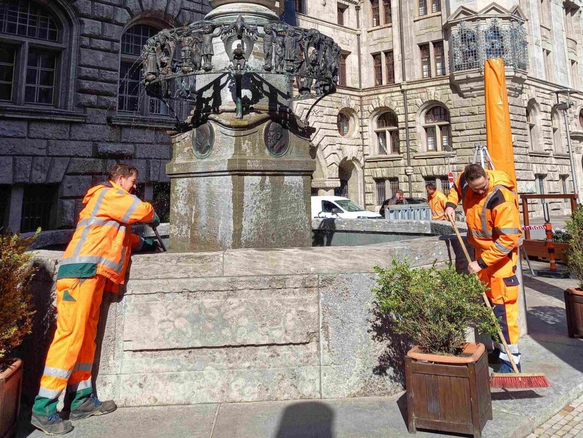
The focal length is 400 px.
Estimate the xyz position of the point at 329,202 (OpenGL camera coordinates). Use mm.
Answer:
(1686, 717, -17703)

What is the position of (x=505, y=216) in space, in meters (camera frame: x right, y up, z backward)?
(1.90, 0.02, -3.58)

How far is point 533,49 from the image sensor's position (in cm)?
2500

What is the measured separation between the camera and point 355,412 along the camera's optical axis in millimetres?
3135

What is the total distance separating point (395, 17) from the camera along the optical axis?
1072 inches

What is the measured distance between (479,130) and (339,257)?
23043 mm

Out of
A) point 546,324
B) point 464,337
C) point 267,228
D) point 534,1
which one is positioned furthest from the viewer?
point 534,1

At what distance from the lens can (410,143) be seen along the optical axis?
26.4 meters

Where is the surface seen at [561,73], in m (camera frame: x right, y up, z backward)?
(18.63, 10.02, -27.89)

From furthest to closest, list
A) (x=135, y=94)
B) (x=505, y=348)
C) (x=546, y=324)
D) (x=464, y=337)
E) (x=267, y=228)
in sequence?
1. (x=135, y=94)
2. (x=546, y=324)
3. (x=267, y=228)
4. (x=505, y=348)
5. (x=464, y=337)

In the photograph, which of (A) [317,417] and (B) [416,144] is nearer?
(A) [317,417]

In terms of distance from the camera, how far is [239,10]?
502 cm

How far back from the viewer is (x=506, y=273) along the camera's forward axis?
3705mm

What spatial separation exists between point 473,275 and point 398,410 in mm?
1206

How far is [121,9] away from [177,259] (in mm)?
14017

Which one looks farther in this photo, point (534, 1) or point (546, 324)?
point (534, 1)

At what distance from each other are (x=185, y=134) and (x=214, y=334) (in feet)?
8.15

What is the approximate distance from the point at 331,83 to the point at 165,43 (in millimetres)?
1821

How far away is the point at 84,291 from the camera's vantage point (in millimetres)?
2939

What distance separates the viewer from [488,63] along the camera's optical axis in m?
5.05

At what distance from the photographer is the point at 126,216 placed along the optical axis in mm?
3113

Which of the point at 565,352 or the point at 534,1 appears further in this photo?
the point at 534,1

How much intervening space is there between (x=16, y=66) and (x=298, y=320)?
14.2 meters
